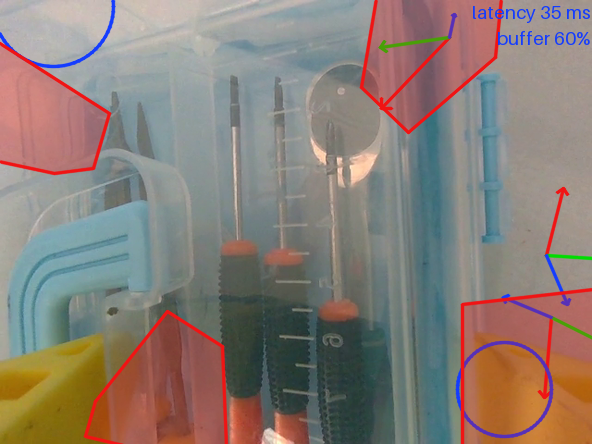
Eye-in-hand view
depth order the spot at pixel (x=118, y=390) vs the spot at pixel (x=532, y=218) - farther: The spot at pixel (x=532, y=218).
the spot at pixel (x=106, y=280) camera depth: 9.1 centimeters.
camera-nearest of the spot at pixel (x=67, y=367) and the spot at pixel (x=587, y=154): The spot at pixel (x=67, y=367).
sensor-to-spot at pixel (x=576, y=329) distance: 15.3 centimeters.
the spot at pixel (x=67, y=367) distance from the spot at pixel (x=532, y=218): 17.3 centimeters.
